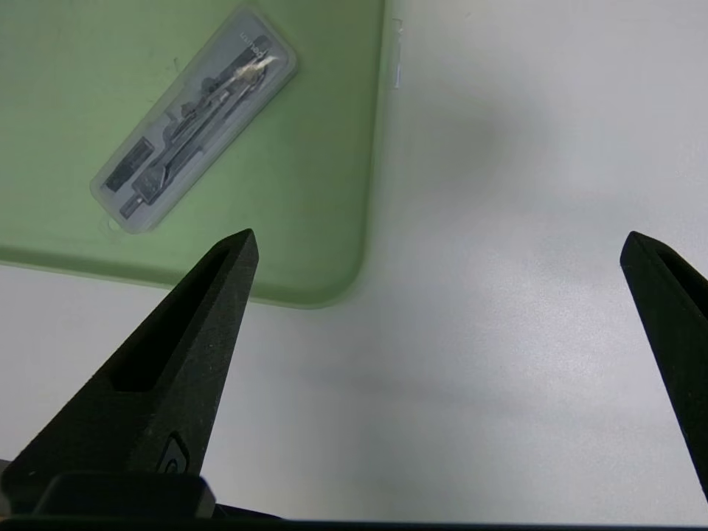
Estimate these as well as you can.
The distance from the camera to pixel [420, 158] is 0.230 meters.
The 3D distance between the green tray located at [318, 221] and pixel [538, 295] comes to 0.116 meters.
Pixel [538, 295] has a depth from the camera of 0.230 meters.
